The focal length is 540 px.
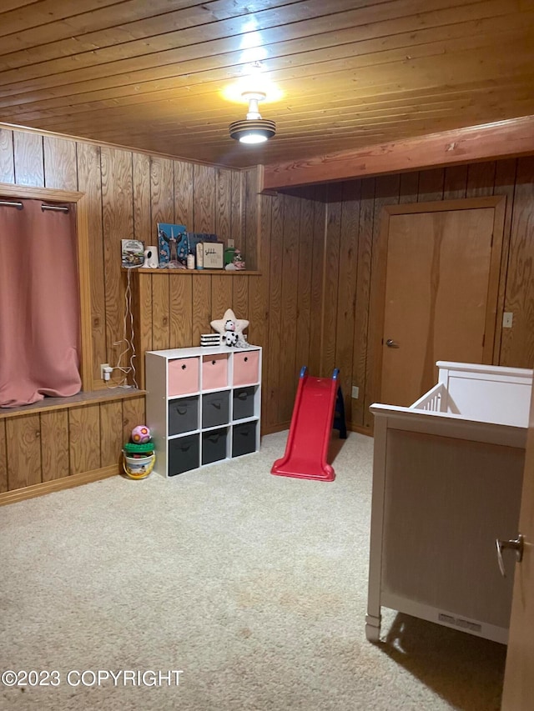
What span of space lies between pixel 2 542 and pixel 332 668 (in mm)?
1872

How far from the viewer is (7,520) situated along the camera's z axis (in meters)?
3.12

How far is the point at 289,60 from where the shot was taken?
2.19m

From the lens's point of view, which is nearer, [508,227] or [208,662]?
[208,662]

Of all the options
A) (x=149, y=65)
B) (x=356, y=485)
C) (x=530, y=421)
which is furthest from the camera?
(x=356, y=485)

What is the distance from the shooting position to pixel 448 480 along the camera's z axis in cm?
195

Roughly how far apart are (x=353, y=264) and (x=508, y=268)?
1.39 m

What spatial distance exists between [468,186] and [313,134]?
1.41 m

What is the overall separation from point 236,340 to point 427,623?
253 cm

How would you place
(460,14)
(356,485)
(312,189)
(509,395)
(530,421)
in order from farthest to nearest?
(312,189) > (356,485) > (509,395) > (460,14) > (530,421)

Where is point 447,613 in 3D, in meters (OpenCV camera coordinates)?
(0.67, 0.96, 2.01)

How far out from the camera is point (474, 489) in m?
1.91

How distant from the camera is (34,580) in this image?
2537mm

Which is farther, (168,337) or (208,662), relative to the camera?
(168,337)

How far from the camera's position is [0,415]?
3252mm

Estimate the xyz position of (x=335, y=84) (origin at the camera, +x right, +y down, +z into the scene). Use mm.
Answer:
(313, -1233, 2451)

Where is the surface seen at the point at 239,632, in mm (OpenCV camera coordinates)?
(-111, 1133, 2205)

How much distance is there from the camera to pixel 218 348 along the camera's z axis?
415 cm

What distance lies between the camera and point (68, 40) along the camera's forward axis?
2062mm

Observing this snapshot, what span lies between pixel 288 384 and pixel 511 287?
2079mm

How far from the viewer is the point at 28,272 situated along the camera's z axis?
3.55 m

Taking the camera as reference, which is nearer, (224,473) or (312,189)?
(224,473)

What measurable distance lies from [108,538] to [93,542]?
8cm
